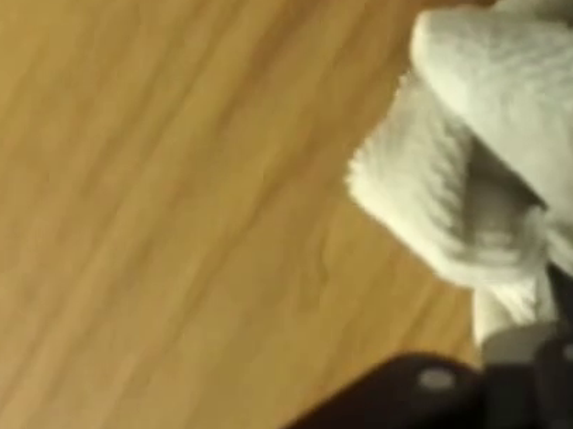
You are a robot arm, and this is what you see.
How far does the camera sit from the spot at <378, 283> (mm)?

196 mm

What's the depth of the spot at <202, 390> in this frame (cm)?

20.3 cm

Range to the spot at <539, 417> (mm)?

114 mm

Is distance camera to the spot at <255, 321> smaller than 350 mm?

Yes

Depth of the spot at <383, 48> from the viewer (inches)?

7.2 in

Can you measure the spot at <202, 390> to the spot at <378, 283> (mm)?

40 mm

